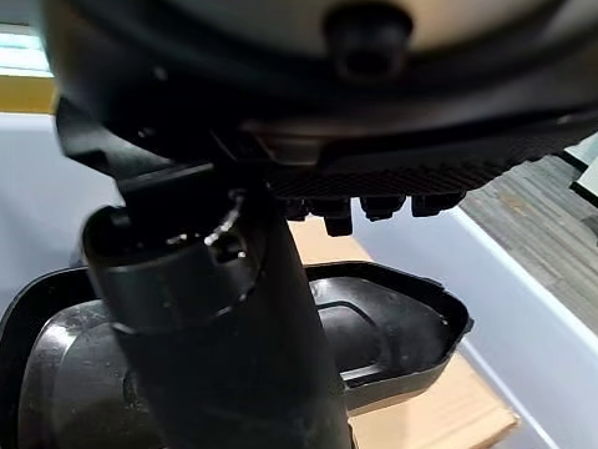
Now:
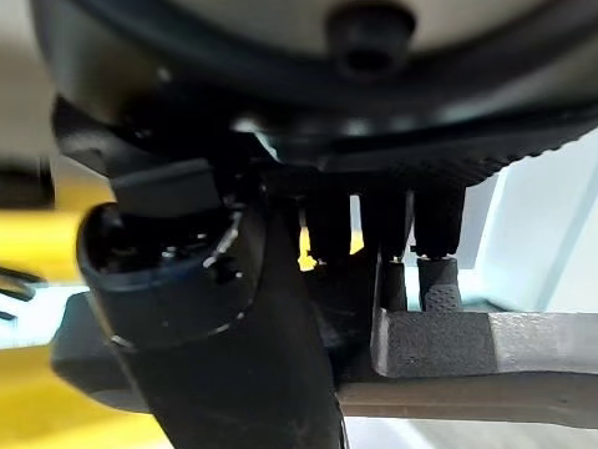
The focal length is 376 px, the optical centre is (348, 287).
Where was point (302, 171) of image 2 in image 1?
on the gripper
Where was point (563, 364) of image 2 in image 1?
out of view
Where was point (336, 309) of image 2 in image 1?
moved
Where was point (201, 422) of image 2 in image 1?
on the gripper
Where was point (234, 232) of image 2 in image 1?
moved
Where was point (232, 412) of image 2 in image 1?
on the gripper
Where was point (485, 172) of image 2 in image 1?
on the gripper
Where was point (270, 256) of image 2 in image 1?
on the gripper
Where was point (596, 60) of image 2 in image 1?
on the gripper
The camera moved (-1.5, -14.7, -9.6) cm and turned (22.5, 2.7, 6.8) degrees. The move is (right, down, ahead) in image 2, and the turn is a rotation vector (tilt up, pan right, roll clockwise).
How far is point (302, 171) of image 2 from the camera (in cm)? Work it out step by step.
Same point in image 1: it moves with the camera, so can't triangulate
Depth ≈ 7.1 cm
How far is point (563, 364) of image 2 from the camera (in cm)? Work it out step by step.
Same point in image 1: out of view, so can't triangulate
Depth ≈ 7.7 cm
